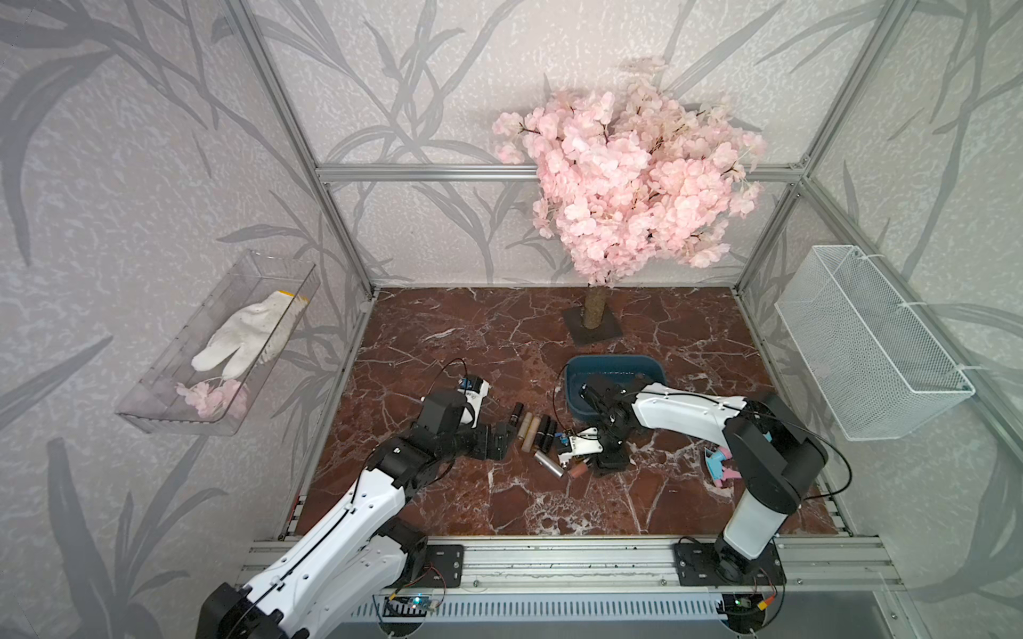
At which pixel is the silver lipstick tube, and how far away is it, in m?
(550, 465), 0.864 m
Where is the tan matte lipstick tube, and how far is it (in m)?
(529, 439), 0.906 m
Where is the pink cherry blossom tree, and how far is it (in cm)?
(635, 173), 61.8 cm
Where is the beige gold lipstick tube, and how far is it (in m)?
(524, 427), 0.923 m
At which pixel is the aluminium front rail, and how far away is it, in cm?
(838, 567), 77.4 cm
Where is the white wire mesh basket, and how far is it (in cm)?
(888, 381), 61.6 cm
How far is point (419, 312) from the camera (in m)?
1.176
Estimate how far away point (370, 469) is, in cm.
54.0
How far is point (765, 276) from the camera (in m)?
1.164
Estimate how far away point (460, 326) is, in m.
1.135
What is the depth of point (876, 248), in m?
0.783
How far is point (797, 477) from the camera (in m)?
0.469
